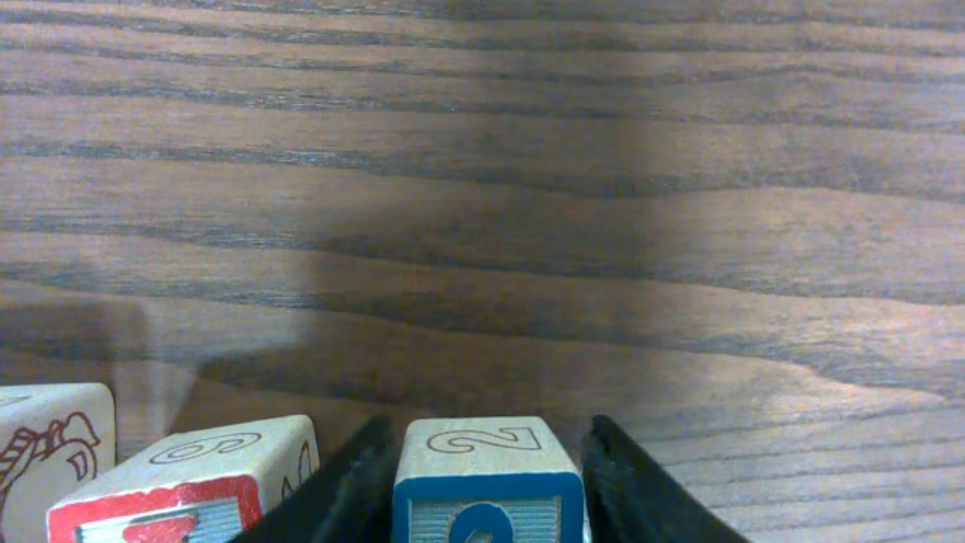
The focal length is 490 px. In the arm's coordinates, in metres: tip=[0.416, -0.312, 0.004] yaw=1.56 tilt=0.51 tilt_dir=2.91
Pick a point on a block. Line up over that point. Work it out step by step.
Block: at (487, 475)
Spot straight below the gripper: (481, 445)
Offset right in the image: about -0.002 m
Offset up in the image: about 0.002 m
Image right, in the arm's axes = (cos(yaw), sin(yaw)) = (cos(1.56), sin(1.56)) = (0.011, 1.000)
Image up, in the arm's axes = (-sin(yaw), cos(yaw)) = (-1.000, 0.011)
Move = offset right * image right + offset up * image up = -0.002 * (0.011, 1.000) + 0.002 * (-1.000, 0.011) = (-0.002, -0.002) m
New position = tip + move = (0.416, -0.312) + (-0.002, -0.002) = (0.414, -0.314) m
Length of the move = sqrt((-0.002)^2 + (-0.002)^2) = 0.003 m
Lined up already (within 0.02 m)? 0.003 < 0.02, so yes
